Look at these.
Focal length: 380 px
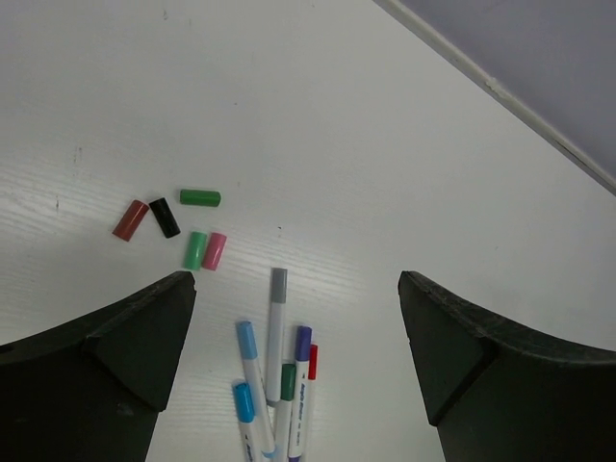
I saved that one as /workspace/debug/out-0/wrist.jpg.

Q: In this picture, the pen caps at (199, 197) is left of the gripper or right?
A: left
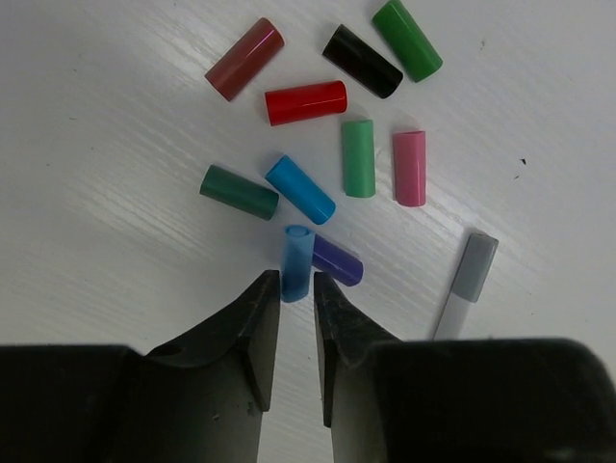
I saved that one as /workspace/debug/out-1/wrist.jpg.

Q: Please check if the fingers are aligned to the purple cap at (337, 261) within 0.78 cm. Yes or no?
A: no
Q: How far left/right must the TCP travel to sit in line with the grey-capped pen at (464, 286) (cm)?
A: right by 7.8 cm
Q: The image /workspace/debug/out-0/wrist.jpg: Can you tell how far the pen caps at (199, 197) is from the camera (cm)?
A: 29.7 cm
